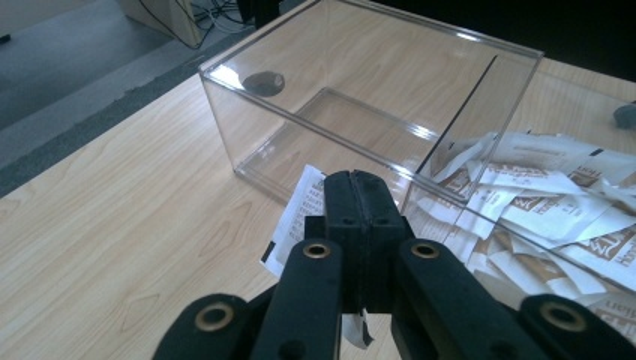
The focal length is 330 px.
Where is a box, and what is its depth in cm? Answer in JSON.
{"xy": [360, 83], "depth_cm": 35.0}
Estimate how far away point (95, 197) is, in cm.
29.1
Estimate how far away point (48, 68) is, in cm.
146.7
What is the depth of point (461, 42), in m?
0.254
